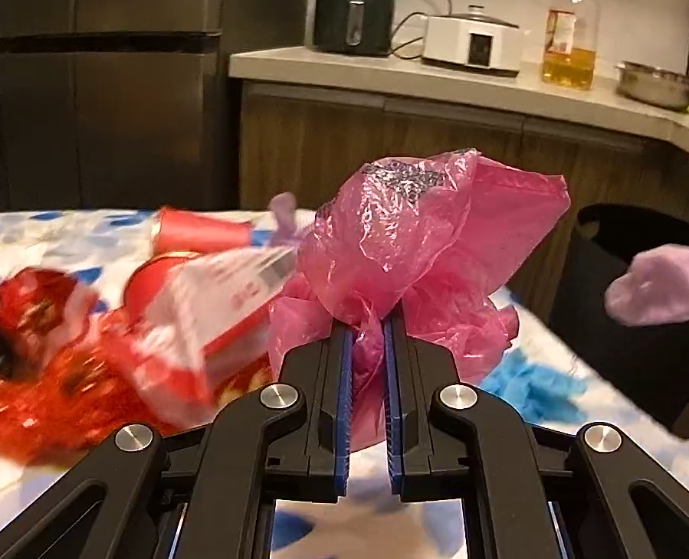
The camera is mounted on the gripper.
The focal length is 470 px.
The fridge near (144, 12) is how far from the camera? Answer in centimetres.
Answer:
approx. 76.4 centimetres
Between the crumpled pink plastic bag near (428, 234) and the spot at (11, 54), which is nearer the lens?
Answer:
the crumpled pink plastic bag near (428, 234)
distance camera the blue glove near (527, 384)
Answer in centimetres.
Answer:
approx. 29.2 centimetres
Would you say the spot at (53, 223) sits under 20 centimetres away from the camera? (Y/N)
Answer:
N
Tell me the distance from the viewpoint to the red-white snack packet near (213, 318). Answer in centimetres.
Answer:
approx. 23.7 centimetres
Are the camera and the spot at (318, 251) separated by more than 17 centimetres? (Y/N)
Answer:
N
